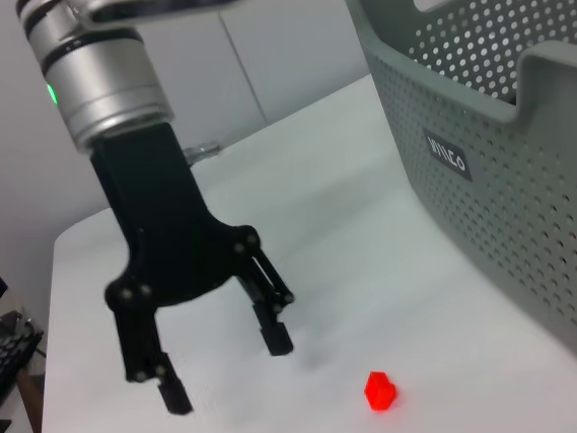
Tell me how far into the scene the point at 366,196 sits, measured from the camera.
Answer: roughly 22.4 in
Which is further into the scene, the point at 299,208 or the point at 550,244?
Answer: the point at 299,208
What is the depth value of the point at 182,332?
Answer: roughly 20.2 in
Tell me the distance from the viewpoint to the point at 477,138.
Answer: roughly 12.2 in
The point at 437,68 vs the point at 551,84: how much deeper into the scene is the first?
Answer: roughly 11.8 in
In three-dimensional space, how far apart are the point at 477,138 and the point at 299,208?
Answer: roughly 11.9 in
